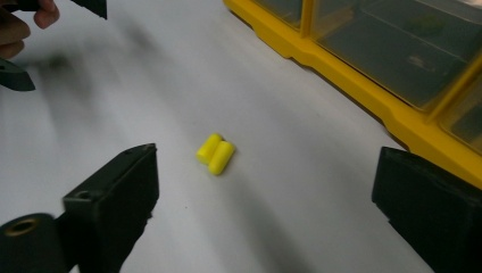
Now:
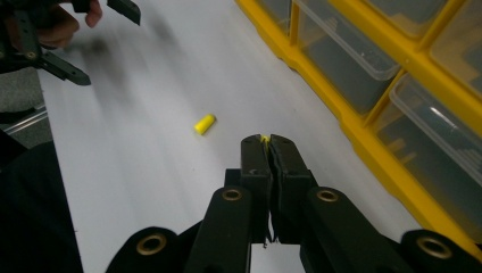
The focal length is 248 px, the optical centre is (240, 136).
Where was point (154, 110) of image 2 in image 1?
[129, 130]
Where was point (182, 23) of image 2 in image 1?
[164, 31]
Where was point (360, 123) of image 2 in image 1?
[422, 117]
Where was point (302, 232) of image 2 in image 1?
on the gripper
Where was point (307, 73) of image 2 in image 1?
[330, 65]
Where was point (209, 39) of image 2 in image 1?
[198, 44]
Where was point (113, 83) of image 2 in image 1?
[74, 101]
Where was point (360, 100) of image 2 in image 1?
[421, 84]
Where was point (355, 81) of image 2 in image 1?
[412, 56]
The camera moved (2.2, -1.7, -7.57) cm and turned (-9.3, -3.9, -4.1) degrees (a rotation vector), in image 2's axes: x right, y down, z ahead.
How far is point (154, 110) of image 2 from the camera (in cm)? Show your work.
Same point in image 1: (129, 130)
Lens distortion: small
Without the rotation = (129, 130) rotated by (9.3, 3.9, 4.1) degrees = (149, 83)
Disparity in y = 83 − 110 = -27 px
Pixels from centre = 83 − 136 = -53 px
Depth = (focal length × move down − pixels from centre × move ahead) / disparity = (248 × (-1.7) − (-53) × (-7.57)) / (-27) = (-421.6 − 401.21) / (-27) = -822.81 / (-27) = 30.5 cm
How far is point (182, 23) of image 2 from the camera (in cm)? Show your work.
Same point in image 1: (164, 31)
Lens distortion: small
Without the rotation = (164, 31) rotated by (9.3, 3.9, 4.1) degrees = (186, -23)
Disparity in y = -23 − 23 = -46 px
Pixels from centre = -23 − 136 = -159 px
Depth = (focal length × move down − pixels from centre × move ahead) / disparity = (248 × (-1.7) − (-159) × (-7.57)) / (-46) = (-421.6 − 1203.63) / (-46) = -1625.23 / (-46) = 35.3 cm
